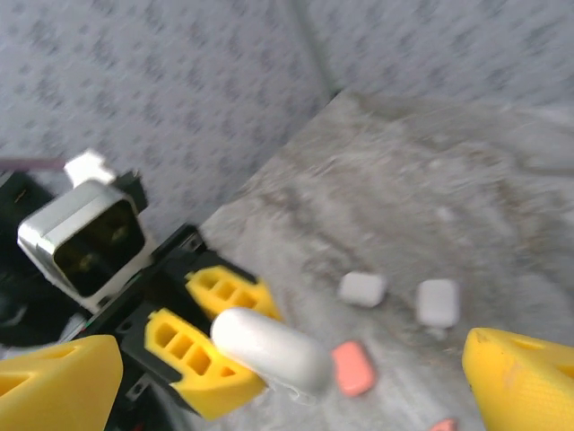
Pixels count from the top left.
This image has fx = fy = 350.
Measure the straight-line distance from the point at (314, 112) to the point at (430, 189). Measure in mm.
492 millimetres
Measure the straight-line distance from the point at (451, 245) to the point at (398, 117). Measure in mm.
345 millimetres
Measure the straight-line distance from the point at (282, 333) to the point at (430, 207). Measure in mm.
442 millimetres
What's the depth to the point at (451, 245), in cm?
47.5 centimetres
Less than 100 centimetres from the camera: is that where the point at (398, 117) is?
Yes
